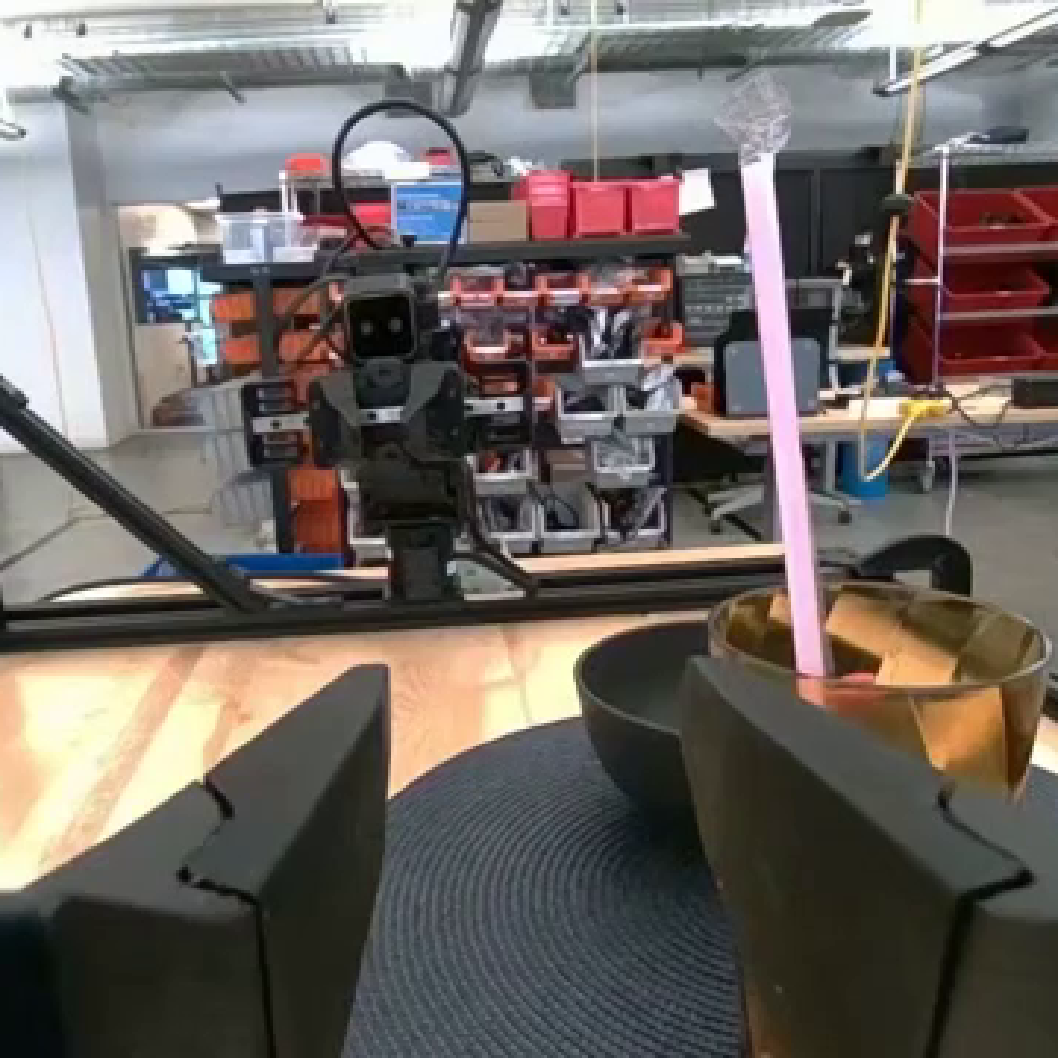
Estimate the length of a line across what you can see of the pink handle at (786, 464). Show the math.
Real size ≈ 12.9 cm
Edge pixels: (753, 160), (809, 675)
Size in the image = √((809 - 753)² + (675 - 160)²) = 518 px
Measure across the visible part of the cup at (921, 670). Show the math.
Real size ≈ 8.8 cm
Edge pixels: (737, 597), (1040, 718)
Size in the image = √((1040 - 737)² + (718 - 597)²) = 326 px
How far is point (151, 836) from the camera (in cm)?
6.5
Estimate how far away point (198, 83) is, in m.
5.099
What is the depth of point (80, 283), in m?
5.380
